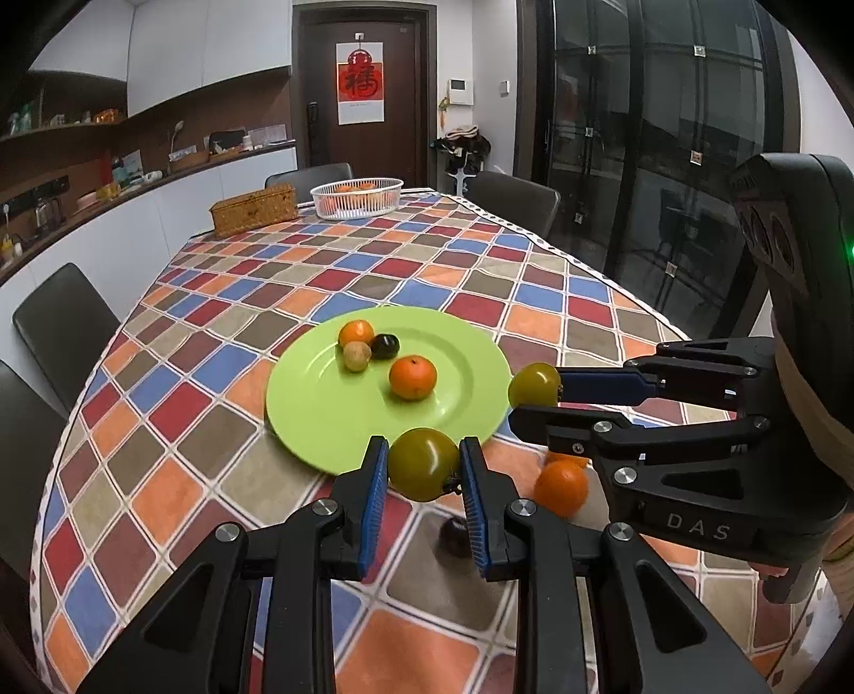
Input: If the robot picked up the wicker box near [271, 205], which horizontal direction would it need to carry it to reach the green tomato near [422, 456]?
Output: Right.
Input: The wicker box near [271, 205] is where the green tomato near [422, 456] needs to go. Does it have to move closer to the camera or farther from the camera?
Output: Farther.
Input: Is the green tomato near [422, 456] too wide to be grasped by fingers that can open only to 50 mm? Return a boolean.
Output: False
Input: Picture-wise, does getting the wicker box near [271, 205] to the green tomato near [422, 456] require moving it down or up?
Output: Down.
